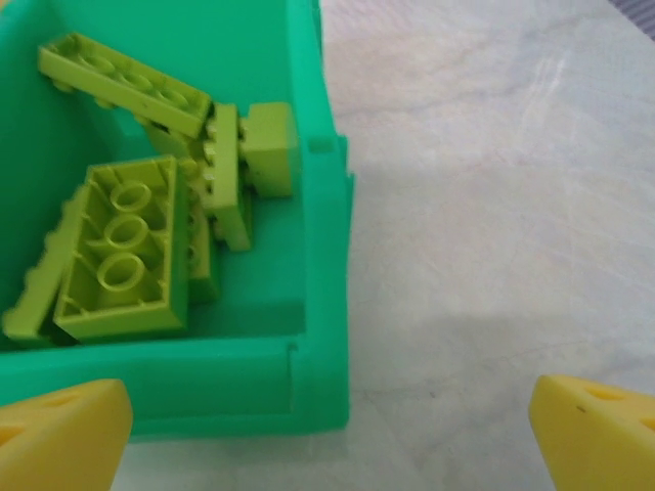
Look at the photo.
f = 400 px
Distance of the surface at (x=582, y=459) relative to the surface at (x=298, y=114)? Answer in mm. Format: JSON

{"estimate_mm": 101}

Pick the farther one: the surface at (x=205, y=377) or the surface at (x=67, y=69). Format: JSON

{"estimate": "surface at (x=67, y=69)"}

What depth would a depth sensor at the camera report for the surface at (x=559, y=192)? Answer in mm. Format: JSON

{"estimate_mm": 192}

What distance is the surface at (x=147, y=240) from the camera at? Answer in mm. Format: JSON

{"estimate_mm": 132}

